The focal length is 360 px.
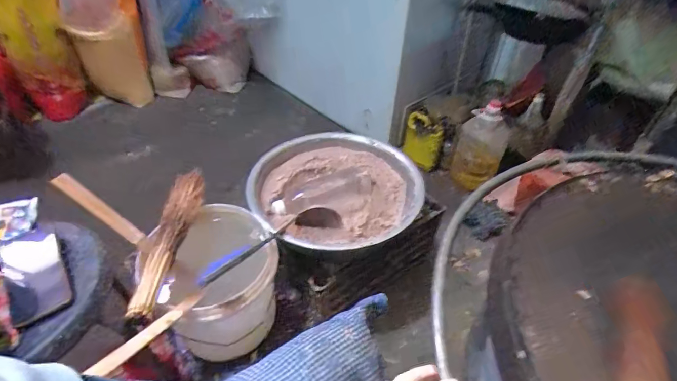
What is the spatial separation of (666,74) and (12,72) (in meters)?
2.98

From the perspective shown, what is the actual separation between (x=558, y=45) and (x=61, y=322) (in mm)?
1480

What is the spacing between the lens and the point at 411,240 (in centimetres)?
101.1

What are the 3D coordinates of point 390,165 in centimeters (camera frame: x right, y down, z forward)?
(13.8, -6.5, 96.9)

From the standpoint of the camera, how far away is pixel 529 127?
1270mm

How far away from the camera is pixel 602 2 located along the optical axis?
0.99 meters

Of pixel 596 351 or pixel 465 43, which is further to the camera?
pixel 465 43

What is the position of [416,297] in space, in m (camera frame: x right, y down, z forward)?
(0.233, 0.316, 1.084)

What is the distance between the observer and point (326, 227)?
87.1 centimetres

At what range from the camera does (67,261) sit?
59.4 centimetres

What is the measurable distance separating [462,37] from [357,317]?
1129 millimetres

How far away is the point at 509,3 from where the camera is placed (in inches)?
48.24

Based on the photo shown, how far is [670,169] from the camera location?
2.096ft

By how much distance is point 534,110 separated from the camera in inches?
48.67

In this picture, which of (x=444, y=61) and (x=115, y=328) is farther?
(x=444, y=61)

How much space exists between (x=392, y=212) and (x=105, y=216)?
62.7cm

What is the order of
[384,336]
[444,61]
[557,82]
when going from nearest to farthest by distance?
[384,336] → [557,82] → [444,61]

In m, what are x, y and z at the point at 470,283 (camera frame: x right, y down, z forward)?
(0.395, 0.279, 1.092)

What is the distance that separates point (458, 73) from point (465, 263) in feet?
2.53

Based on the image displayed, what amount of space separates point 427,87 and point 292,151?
2.362 feet

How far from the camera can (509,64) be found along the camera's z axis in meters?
1.51

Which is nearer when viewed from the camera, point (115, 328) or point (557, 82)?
point (115, 328)

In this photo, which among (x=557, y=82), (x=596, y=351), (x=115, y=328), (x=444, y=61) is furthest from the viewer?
(x=444, y=61)
